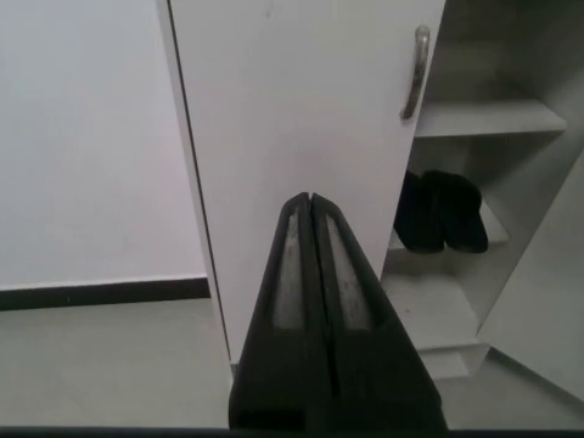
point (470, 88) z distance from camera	64.9 centimeters.
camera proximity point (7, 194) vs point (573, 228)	Point (573, 228).
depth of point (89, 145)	72.2 centimeters.
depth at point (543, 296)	65.6 centimeters.
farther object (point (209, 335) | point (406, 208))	Point (209, 335).
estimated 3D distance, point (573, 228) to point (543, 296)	14.0 centimeters.
